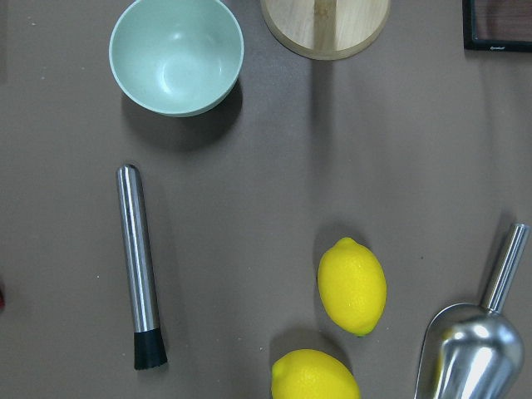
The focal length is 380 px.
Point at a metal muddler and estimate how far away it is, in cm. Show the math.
Location: (150, 355)
Edges: (132, 166), (151, 367)
Size in pixels = sqrt((151 - 132)**2 + (367 - 166)**2) = 202 px
True size ~ 20.3 cm
Depth = focal length * true size / size in pixels = 380 * 20.3 / 202 = 38.2 cm
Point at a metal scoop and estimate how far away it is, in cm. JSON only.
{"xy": [471, 352], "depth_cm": 37.7}
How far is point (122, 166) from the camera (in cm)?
40.6
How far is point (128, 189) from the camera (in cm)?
40.1
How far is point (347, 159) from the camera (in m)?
0.43
